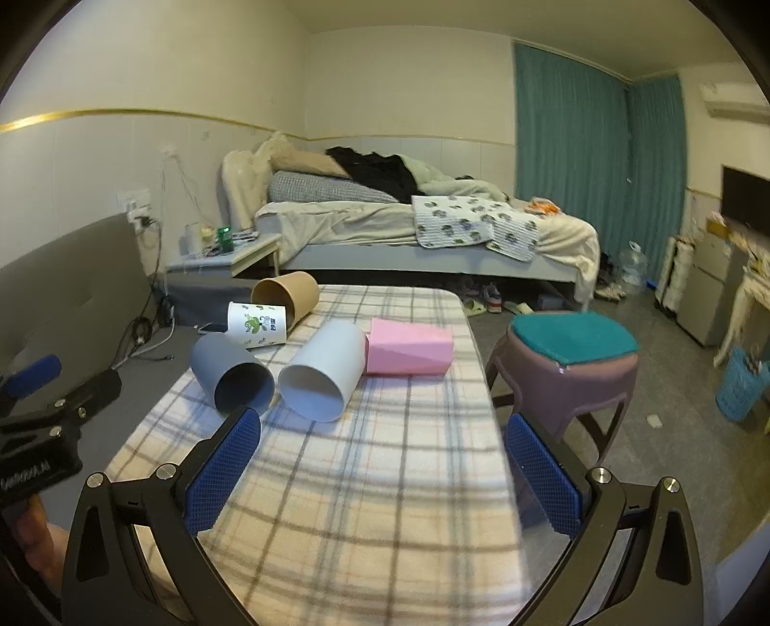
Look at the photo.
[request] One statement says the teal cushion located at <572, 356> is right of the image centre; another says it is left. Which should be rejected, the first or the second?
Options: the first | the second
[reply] the second
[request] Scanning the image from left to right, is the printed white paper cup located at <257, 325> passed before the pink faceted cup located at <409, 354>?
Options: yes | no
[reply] yes
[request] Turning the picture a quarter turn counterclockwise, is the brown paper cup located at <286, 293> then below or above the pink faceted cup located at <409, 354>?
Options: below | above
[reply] below
